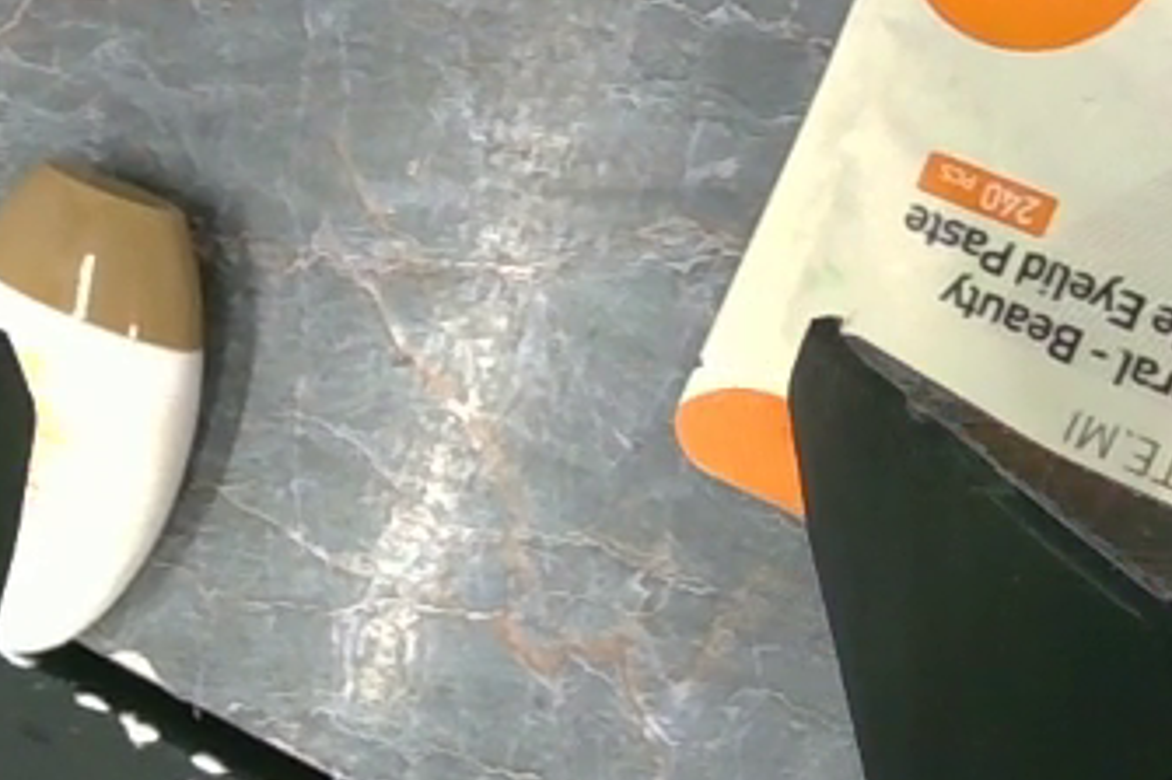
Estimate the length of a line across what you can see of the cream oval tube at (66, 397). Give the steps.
Physical size ≈ 9.4 cm
Endpoints: (66, 169), (66, 638)
Apparent size = 638 - 169 = 469 px
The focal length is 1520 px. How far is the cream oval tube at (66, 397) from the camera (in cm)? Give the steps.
Distance from the camera = focal length · physical size / apparent size = 1520 · 9.4 / 469 = 30.5 cm
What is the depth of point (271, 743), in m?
0.301
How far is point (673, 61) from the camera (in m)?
0.269
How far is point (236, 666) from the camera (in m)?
0.302
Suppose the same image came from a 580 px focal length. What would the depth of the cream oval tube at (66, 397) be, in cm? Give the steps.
Distance from the camera = focal length · physical size / apparent size = 580 · 9.4 / 469 = 11.6 cm
